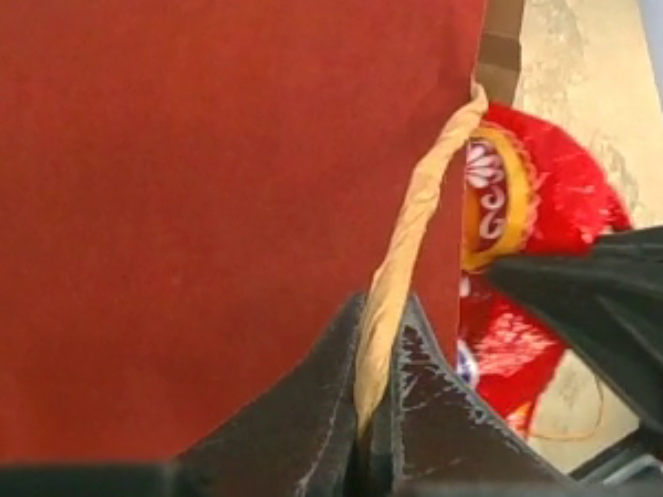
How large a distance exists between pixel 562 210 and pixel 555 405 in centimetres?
40.7

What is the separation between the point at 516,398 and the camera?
0.962 ft

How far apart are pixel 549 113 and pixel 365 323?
59.3cm

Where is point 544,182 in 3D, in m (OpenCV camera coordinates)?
(0.071, -0.022, 0.280)

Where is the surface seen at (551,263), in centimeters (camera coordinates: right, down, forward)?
(7.0, 0.5, 27.1)

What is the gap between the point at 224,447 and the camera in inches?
3.35

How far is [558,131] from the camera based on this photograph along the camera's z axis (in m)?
0.294

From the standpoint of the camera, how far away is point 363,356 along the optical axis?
0.368 feet

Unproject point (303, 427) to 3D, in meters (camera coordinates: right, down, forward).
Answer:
(-0.003, 0.018, 0.089)

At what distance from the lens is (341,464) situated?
80mm

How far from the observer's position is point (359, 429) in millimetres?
90

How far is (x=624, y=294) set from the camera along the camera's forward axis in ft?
0.871

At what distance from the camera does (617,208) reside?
0.282 m

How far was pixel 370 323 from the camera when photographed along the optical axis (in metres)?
0.125

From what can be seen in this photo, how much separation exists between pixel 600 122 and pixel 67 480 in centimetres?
73.7
